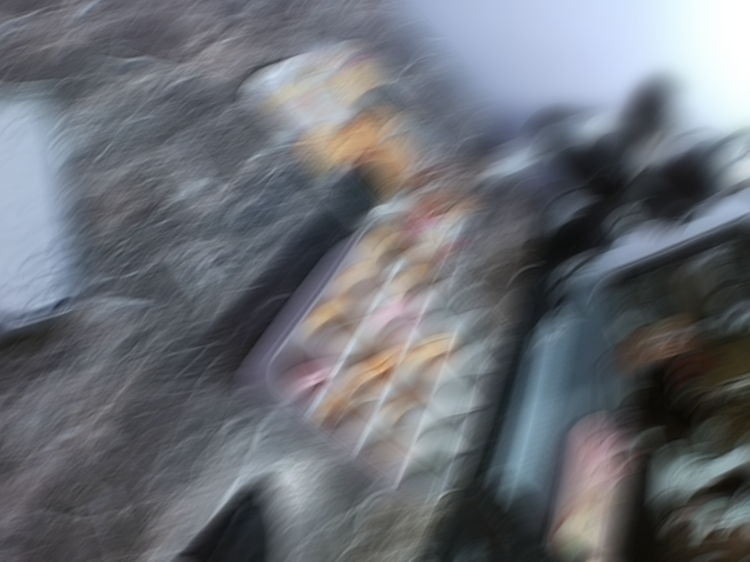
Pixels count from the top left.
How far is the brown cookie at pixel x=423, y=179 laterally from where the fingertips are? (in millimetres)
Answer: 64 to the right
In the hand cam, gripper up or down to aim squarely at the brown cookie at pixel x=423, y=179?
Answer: up
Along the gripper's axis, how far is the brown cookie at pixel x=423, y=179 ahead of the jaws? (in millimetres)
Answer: 405
